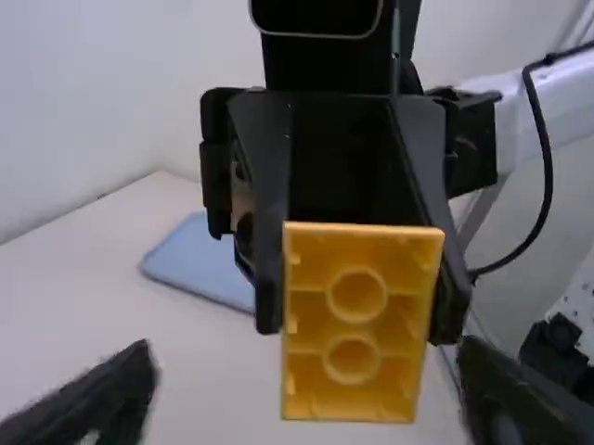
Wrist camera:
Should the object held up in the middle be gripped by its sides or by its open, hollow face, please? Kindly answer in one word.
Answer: Sides
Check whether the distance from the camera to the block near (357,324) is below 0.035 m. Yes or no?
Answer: No.
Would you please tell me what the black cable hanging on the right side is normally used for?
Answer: A cable like that is normally used to carry power or signals to equipment.
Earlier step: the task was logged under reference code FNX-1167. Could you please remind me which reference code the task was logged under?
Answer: FNX-1167
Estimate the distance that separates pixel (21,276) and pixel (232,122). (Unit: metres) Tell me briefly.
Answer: Close to 0.483 m.
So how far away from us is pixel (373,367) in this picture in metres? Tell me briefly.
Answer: The depth is 0.071 m.
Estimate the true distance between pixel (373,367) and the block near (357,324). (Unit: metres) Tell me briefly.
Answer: Best guess: 0.009 m.
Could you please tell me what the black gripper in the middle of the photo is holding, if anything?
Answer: It is holding a yellow-orange plastic block.
